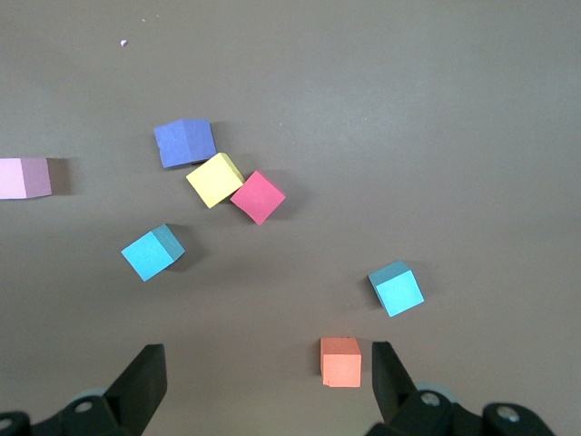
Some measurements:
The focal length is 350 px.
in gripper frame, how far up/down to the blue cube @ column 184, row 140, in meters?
The up/down move of the end effector in its own frame that lines it up with the blue cube @ column 184, row 140 is 0.132 meters up.
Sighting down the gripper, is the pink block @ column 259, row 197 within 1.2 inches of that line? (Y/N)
N
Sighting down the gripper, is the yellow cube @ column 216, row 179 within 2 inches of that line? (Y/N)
N
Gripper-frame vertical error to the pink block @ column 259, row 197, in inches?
The up/down offset of the pink block @ column 259, row 197 from the tool axis, in the end effector's frame, is 2.0 inches up.
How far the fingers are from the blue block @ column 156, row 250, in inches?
I'd put it at 16.4 inches.
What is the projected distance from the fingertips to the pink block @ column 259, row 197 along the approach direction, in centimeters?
It's 37.5 centimeters.
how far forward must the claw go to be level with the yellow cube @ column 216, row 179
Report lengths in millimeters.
368 millimeters from the fingertips.
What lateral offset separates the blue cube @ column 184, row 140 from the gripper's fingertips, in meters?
0.139 meters to the left to line up with the blue cube @ column 184, row 140.
